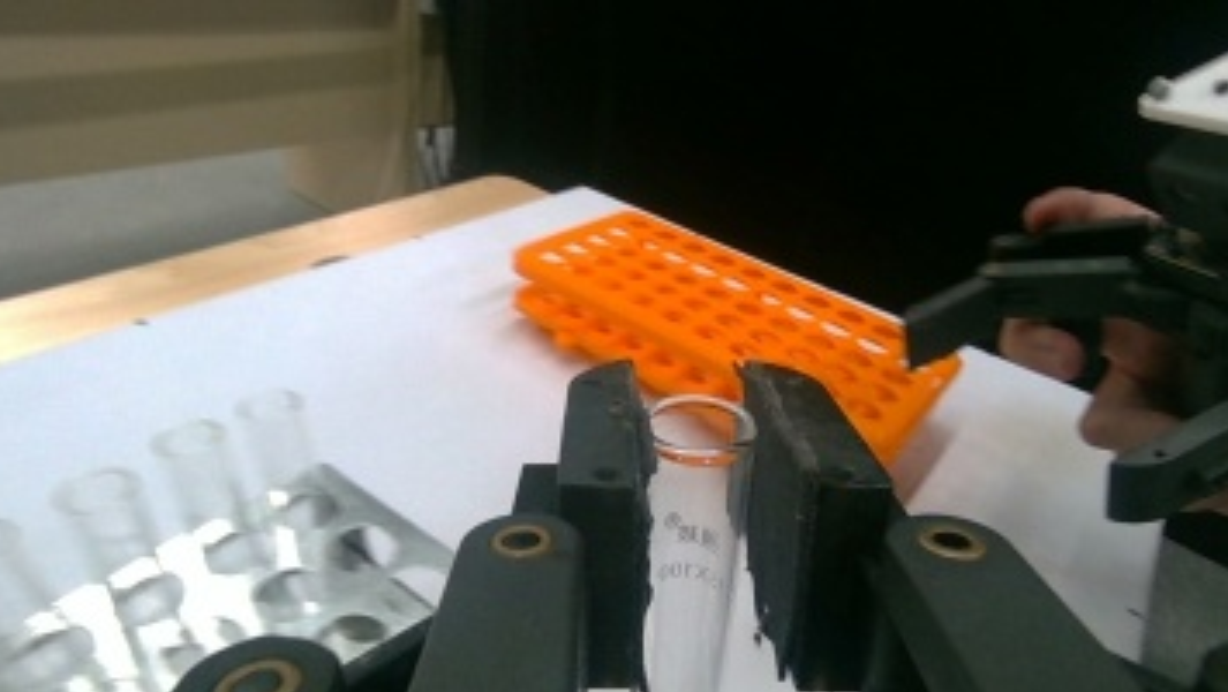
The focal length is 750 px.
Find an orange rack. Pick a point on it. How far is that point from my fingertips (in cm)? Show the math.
Where the fingertips would meet: pixel (678, 428), depth ≈ 11.2 cm
Orange rack: pixel (641, 292), depth ≈ 42.6 cm
Ahead = object depth − fingertip depth = 42.6 − 11.2 = 31.4 cm
Right of the fingertips ≈ 0.7 cm
Down from the fingertips ≈ -7.2 cm
Total distance = √(ahead² + right² + down²) = √(31.4² + 0.7² + (-7.2)²) = 32.2 cm
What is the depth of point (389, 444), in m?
0.365
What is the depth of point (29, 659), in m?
0.172
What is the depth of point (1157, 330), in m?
0.257
